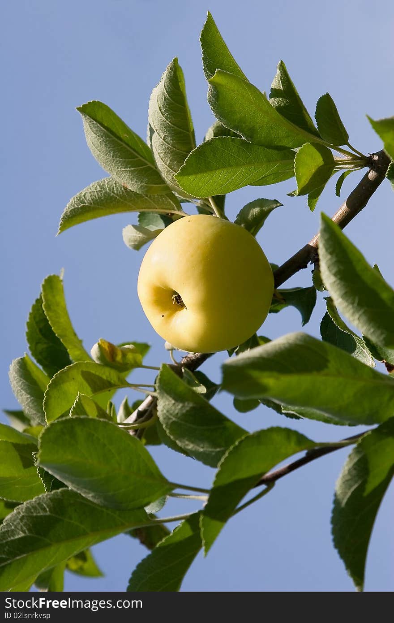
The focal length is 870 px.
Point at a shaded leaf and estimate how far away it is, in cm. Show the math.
Pixel: (170, 124)
Opposite edges: (170, 62), (173, 189)
Apparent size = sqrt((173 - 170)**2 + (189 - 62)**2) = 127 px
True size ~ 7.1 cm
Distance from the camera = focal length * true size / apparent size = 870 * 7.1 / 127 = 48.6 cm
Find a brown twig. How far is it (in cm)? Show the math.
Pixel: (340, 215)
Opposite edges: (276, 287), (388, 158)
Apparent size = sqrt((388 - 276)**2 + (287 - 158)**2) = 171 px
True size ~ 9.3 cm
Distance from the camera = focal length * true size / apparent size = 870 * 9.3 / 171 = 47.3 cm
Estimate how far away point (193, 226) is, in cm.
47.2
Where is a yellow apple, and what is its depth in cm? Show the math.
Pixel: (205, 284)
Opposite edges: (185, 217), (224, 349)
Apparent size = sqrt((224 - 185)**2 + (349 - 217)**2) = 138 px
True size ~ 7.4 cm
Distance from the camera = focal length * true size / apparent size = 870 * 7.4 / 138 = 46.7 cm
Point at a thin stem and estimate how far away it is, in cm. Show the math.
Pixel: (254, 498)
Opposite edges: (231, 515), (274, 483)
Apparent size = sqrt((274 - 231)**2 + (515 - 483)**2) = 54 px
True size ~ 2.5 cm
Distance from the camera = focal length * true size / apparent size = 870 * 2.5 / 54 = 40.3 cm
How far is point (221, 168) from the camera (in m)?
0.465
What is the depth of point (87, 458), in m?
0.389
